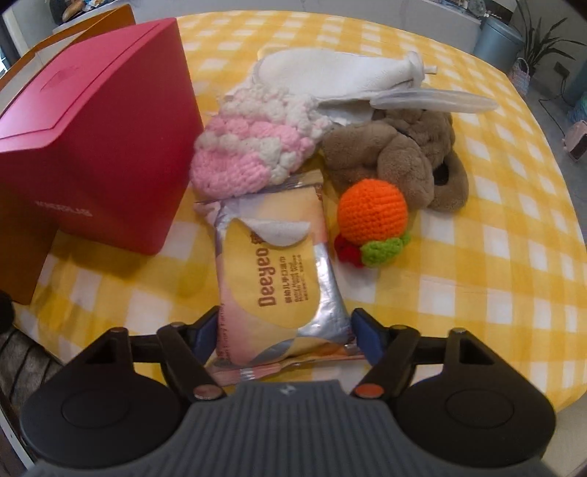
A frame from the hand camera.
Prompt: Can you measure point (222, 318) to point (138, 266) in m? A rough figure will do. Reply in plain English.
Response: Around 0.08 m.

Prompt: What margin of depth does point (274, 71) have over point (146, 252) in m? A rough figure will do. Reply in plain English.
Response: The gap is 0.03 m.

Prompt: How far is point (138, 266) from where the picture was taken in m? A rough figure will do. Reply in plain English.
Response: That's 0.17 m.

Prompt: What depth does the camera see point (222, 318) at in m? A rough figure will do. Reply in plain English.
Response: Approximately 0.13 m.

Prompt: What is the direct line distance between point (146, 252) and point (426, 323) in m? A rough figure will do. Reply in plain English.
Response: ~0.19 m

